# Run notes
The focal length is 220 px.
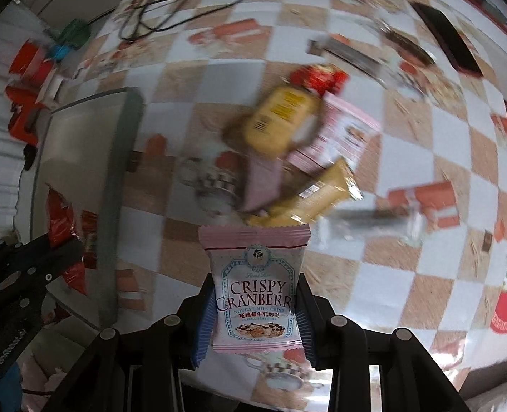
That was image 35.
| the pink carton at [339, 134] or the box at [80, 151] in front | the pink carton |
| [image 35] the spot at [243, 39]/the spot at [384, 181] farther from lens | the spot at [243, 39] |
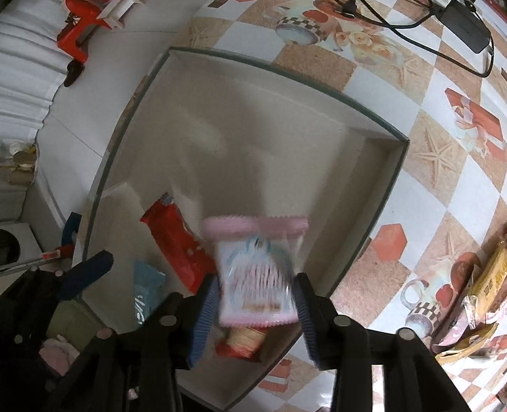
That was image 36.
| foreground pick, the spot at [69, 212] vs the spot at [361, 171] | the spot at [361, 171] |
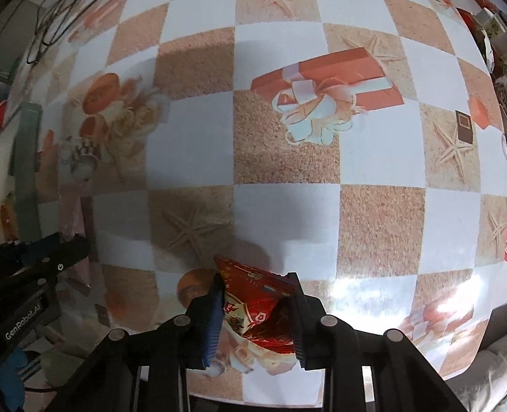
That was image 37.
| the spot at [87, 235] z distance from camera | 15.9 cm |
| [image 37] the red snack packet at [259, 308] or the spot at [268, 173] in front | the red snack packet at [259, 308] |
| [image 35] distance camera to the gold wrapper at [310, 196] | 17.6 cm |
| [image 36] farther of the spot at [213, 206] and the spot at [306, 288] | the spot at [213, 206] |
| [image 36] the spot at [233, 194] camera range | 23.1 cm |
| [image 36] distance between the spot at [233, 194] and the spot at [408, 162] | 20.5 cm |
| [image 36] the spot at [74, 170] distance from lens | 86.6 cm |
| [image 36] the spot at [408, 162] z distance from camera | 20.2 cm |
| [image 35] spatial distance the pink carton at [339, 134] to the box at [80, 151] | 31.2 cm |
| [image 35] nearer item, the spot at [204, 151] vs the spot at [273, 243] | the spot at [273, 243] |
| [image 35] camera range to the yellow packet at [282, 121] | 17.8 cm |
